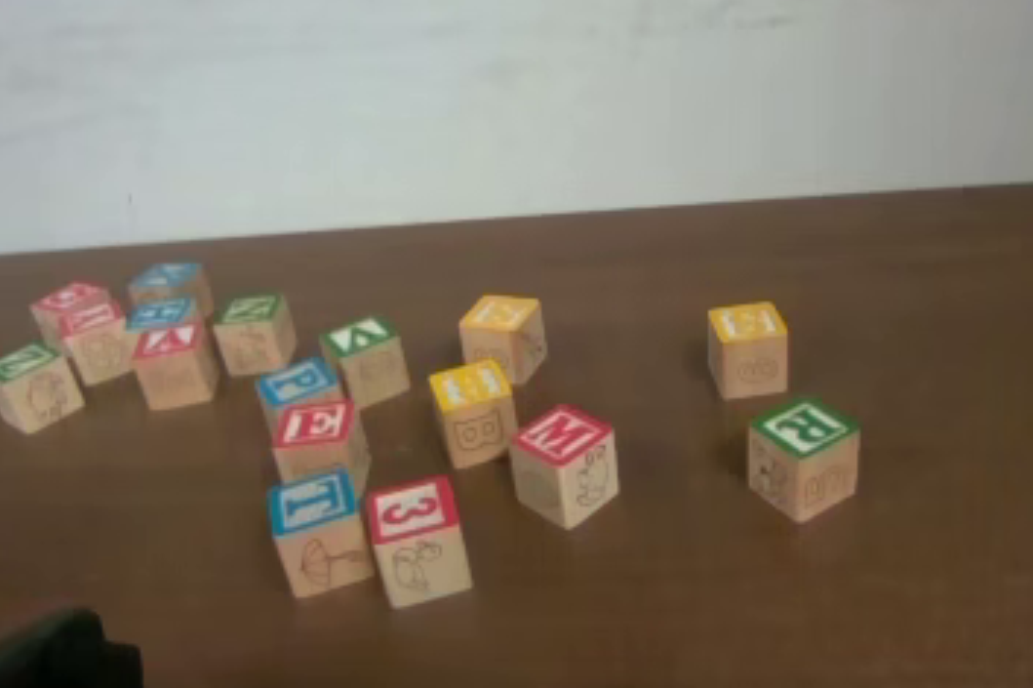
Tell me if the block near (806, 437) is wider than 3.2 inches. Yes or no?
No.
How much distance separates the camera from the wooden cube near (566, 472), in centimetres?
Around 35 centimetres.
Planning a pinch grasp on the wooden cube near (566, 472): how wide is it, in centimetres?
Around 5 centimetres.
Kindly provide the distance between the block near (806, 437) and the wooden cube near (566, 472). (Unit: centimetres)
Around 9 centimetres.
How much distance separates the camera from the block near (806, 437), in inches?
Around 14 inches.
